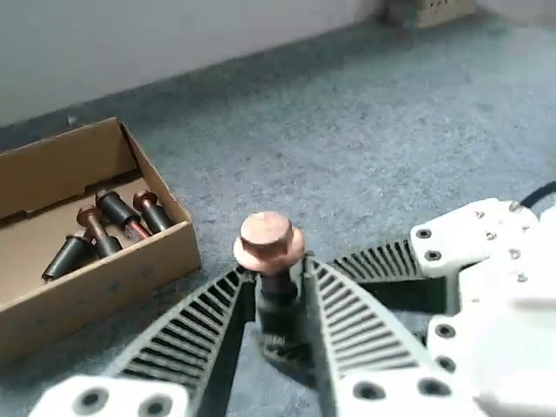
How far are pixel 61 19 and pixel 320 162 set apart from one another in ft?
0.98

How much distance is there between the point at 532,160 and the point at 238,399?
0.34m

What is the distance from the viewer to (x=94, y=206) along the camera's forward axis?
317 mm

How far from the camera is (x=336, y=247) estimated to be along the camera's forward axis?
0.31 m

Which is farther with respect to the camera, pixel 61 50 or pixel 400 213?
pixel 61 50

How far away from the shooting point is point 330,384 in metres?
0.08

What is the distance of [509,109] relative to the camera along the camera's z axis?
1.421ft

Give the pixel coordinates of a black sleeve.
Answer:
[279,304]

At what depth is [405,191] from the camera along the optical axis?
34.8cm

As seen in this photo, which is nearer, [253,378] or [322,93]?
[253,378]

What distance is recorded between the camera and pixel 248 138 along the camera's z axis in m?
0.41

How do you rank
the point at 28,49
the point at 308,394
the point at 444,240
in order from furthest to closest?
1. the point at 28,49
2. the point at 308,394
3. the point at 444,240

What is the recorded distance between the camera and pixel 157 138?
0.41m

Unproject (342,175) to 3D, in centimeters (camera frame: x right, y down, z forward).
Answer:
(6.1, -3.1, 36.5)

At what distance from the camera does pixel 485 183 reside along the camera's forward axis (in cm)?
35.3

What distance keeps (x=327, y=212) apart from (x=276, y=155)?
0.295 ft

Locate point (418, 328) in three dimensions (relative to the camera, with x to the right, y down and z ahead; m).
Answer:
(0.092, 0.079, 0.259)

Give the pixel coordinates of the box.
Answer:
(114, 279)

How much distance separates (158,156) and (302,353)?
303 millimetres
